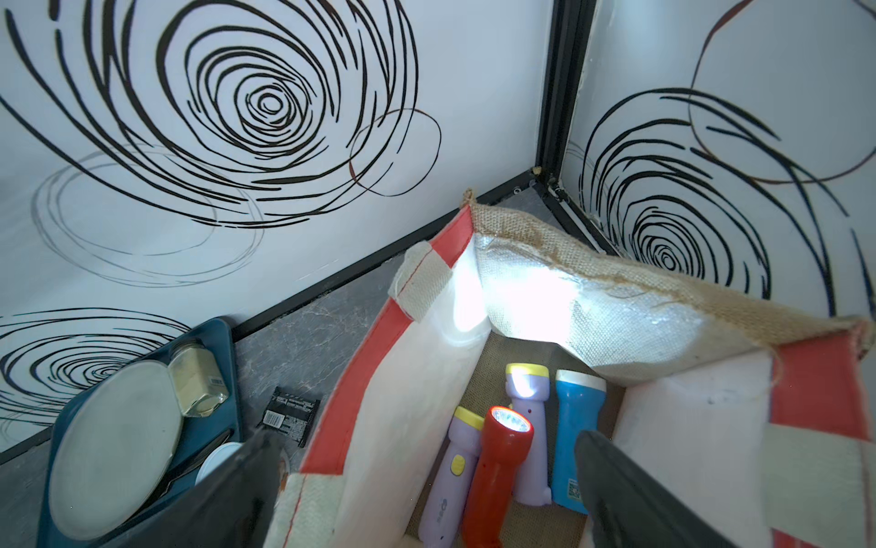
Are my fingertips within 15 inches of the red flashlight? Return a boolean. True
The small black packet — how far ahead of the fingertips along the approach axis? [inches] Reply in plain English. 8.5 inches ahead.
Would the gripper have to move left or right to meet the small black packet? Reply in plain English. The answer is left.
